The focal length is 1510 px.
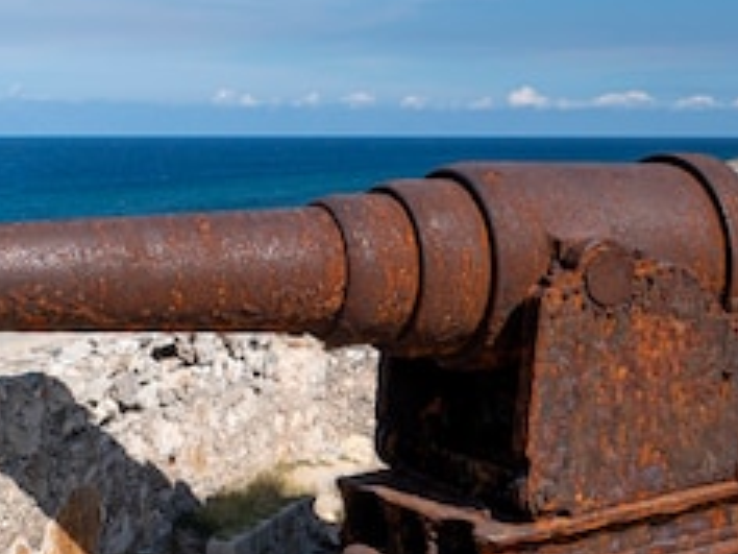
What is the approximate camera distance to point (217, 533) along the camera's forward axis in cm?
720

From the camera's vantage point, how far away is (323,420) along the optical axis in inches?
355

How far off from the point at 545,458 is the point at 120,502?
7.72ft

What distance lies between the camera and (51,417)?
6206 millimetres

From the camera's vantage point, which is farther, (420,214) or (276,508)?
(276,508)

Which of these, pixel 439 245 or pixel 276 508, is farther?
pixel 276 508

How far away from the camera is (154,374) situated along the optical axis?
729cm

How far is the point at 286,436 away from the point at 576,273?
3.79 meters

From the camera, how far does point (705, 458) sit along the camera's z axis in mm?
5596

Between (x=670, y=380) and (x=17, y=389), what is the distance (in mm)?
2522

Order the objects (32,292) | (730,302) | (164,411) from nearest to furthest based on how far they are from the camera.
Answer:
1. (32,292)
2. (730,302)
3. (164,411)

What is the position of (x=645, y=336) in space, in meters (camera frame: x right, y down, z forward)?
(0.97, 0.21, 5.37)

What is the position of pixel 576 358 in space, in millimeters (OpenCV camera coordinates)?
(714, 280, 5238)

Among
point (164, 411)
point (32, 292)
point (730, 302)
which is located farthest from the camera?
point (164, 411)

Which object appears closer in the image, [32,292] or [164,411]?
[32,292]

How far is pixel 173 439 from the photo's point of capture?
741cm

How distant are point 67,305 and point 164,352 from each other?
2775 mm

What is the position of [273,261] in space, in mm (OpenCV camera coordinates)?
(-320, -52, 5010)

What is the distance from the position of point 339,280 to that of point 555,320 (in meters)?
0.75

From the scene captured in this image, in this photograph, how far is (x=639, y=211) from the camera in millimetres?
5628

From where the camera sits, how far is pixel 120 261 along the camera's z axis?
4.81m

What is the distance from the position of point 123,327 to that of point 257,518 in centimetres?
271

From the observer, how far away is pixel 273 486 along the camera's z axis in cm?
803
